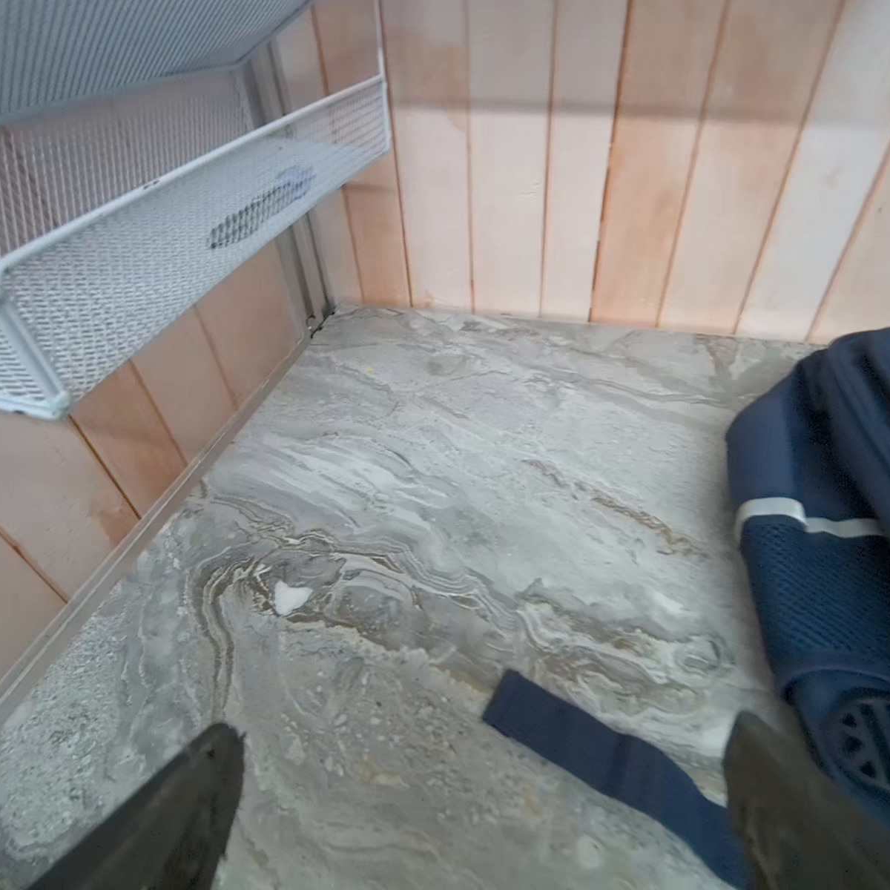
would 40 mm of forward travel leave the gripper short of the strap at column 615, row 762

yep

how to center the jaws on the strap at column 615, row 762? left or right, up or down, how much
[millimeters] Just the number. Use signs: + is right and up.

58, -112

